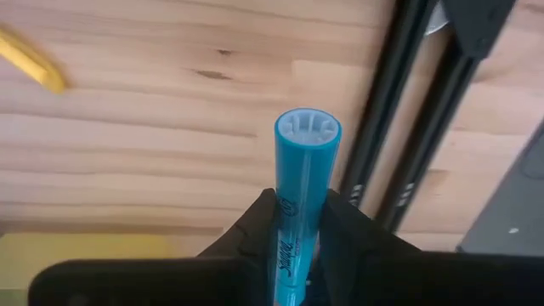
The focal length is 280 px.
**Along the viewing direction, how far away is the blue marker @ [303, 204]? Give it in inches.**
About 3.5 in

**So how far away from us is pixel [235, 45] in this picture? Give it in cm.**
About 20.9 cm

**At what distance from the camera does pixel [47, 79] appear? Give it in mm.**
About 203 mm

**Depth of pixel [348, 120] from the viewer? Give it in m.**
About 0.250 m

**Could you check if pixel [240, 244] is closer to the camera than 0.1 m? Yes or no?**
Yes

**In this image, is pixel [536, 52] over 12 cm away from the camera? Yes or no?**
Yes

